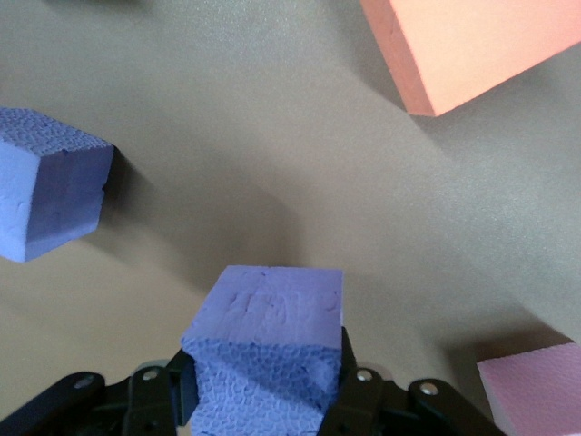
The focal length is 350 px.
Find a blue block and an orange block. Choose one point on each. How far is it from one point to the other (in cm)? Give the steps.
Blue block: at (55, 165), depth ≈ 16.9 cm
Orange block: at (448, 50), depth ≈ 12.5 cm
Difference in the image plane ≈ 17.5 cm
Depth difference = 16.9 − 12.5 = 4.4 cm
Distance = √(difference in the image plane² + depth difference²) = √(17.5² + 4.4²) = 18.0 cm
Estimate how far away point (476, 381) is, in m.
0.23
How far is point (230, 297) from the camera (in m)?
0.15
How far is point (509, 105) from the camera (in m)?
0.18
